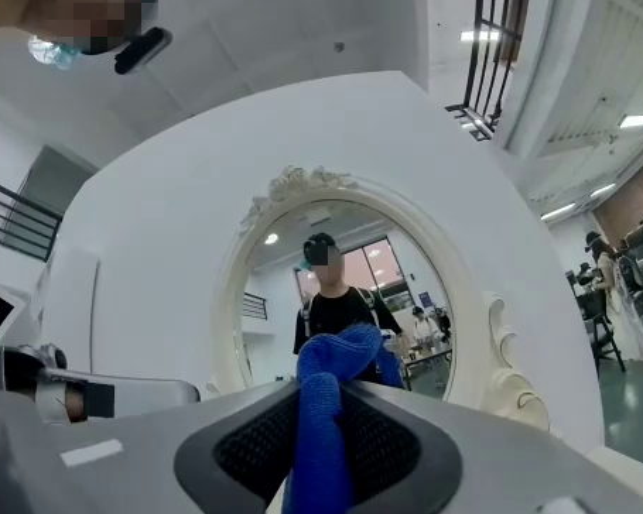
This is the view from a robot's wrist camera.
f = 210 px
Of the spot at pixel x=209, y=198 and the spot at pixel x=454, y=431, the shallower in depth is the spot at pixel x=454, y=431.
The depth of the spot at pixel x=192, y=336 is 19.0 inches.
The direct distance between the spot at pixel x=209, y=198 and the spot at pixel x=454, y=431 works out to 30.3 inches.
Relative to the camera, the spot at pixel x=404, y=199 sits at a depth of 16.2 inches.
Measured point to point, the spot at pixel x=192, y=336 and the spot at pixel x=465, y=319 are 24.2 inches apart.
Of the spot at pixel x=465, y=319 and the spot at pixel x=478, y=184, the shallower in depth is the spot at pixel x=465, y=319.
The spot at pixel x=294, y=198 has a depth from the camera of 19.7 inches.
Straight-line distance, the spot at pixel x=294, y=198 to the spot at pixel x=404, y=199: 9.8 inches.
